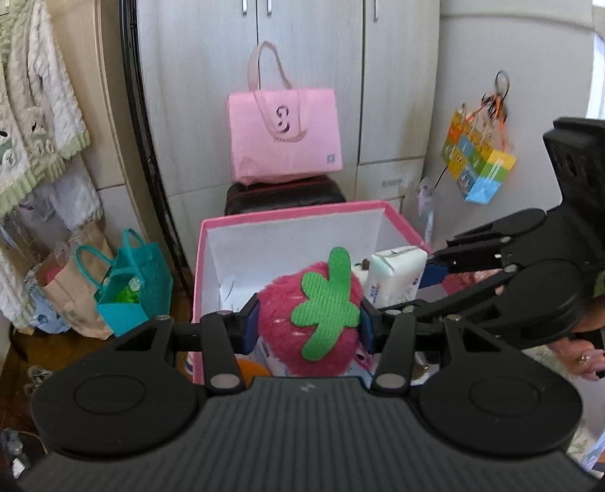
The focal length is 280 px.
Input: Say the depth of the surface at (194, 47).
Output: The depth is 63.2 cm.
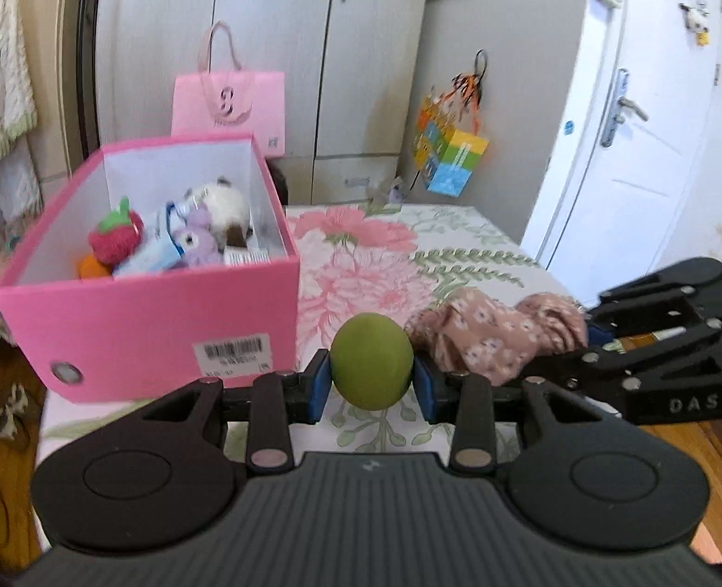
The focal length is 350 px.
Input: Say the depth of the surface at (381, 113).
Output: The depth is 110.8 cm.
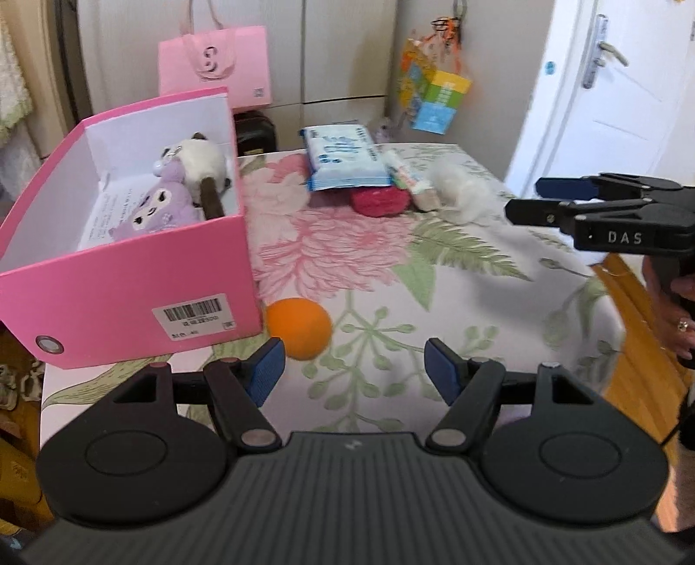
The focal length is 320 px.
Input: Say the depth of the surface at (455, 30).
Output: The depth is 67.8 cm.
